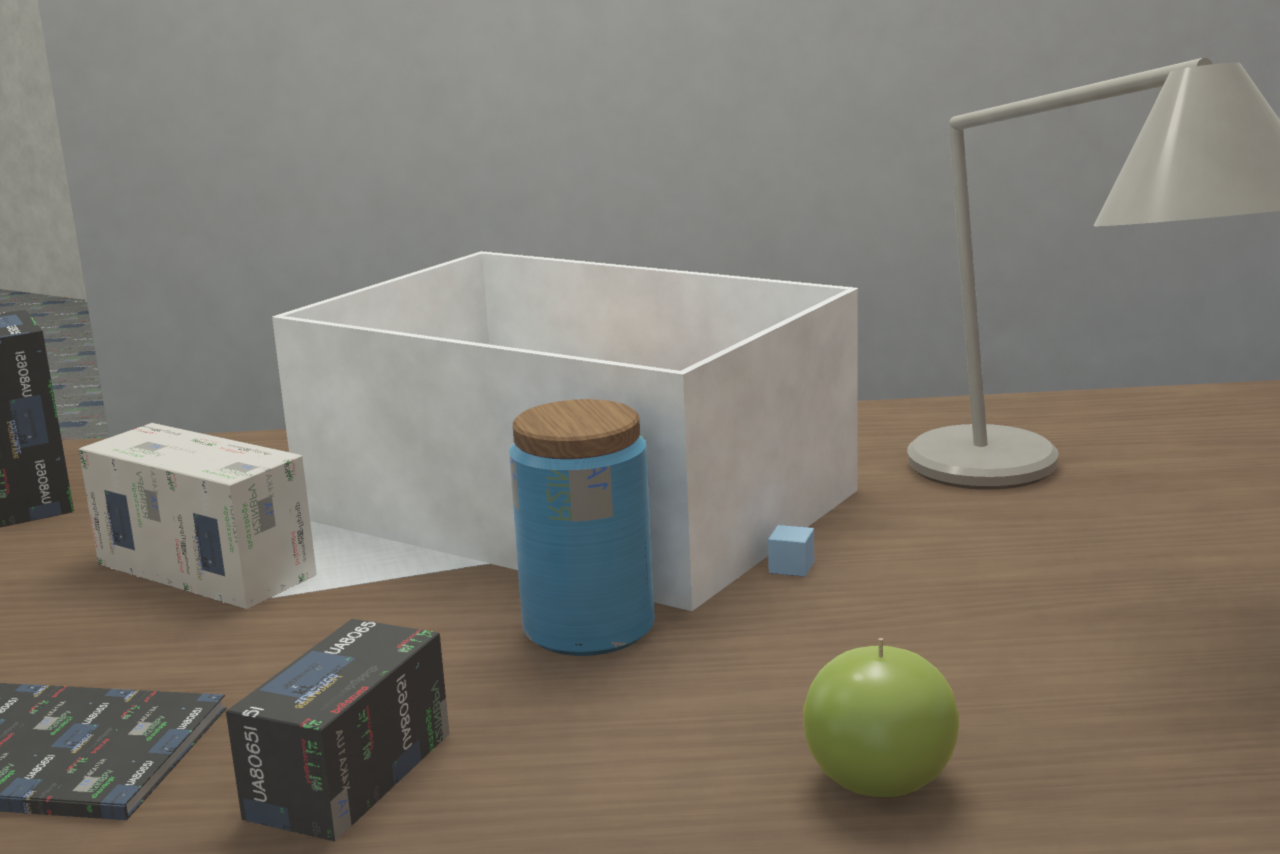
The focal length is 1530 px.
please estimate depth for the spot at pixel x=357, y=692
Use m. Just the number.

0.819

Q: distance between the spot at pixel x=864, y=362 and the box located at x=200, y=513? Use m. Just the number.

0.868

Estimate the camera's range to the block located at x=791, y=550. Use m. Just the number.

1.095

